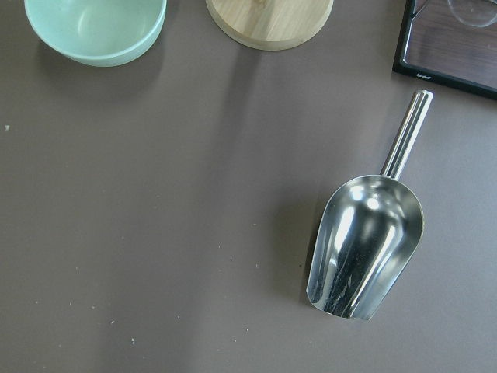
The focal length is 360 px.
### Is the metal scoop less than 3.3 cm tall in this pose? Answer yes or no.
No.

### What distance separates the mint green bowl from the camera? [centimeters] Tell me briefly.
Roughly 38.5 cm.

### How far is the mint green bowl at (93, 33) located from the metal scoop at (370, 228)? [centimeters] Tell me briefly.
About 35.7 cm, straight-line.

